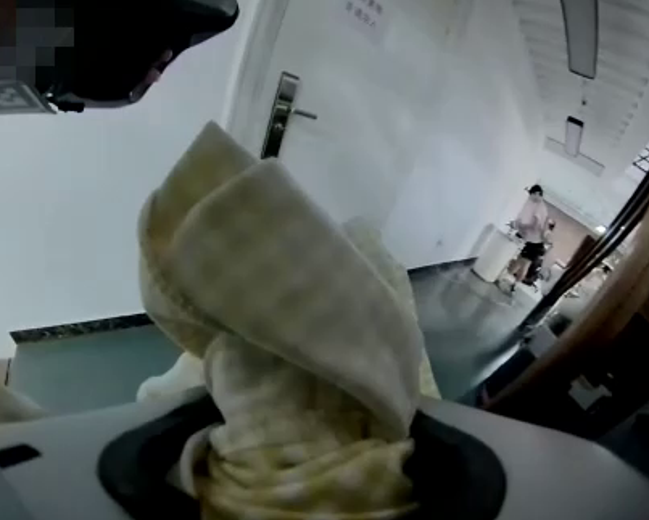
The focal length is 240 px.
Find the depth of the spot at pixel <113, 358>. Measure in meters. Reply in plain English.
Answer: 0.78m from the camera.
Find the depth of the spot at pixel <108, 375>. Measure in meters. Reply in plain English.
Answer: 0.71m, roughly.
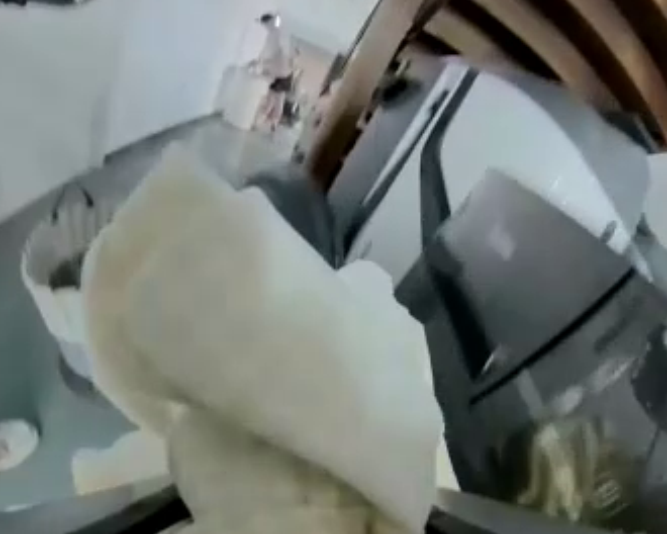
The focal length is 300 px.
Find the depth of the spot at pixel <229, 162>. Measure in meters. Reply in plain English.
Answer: 2.54m from the camera.
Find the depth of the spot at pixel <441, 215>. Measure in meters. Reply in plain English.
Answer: 0.58m, roughly.
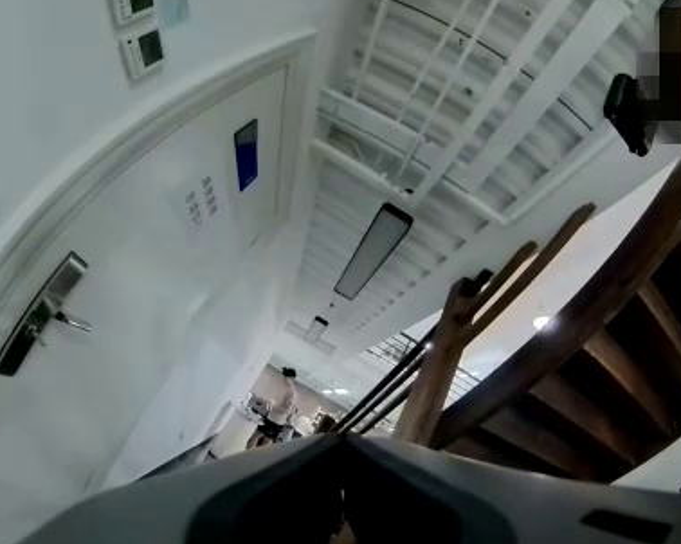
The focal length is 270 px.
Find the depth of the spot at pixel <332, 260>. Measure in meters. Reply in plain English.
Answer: 2.66m from the camera.
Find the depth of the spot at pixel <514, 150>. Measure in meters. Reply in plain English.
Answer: 1.16m, roughly.
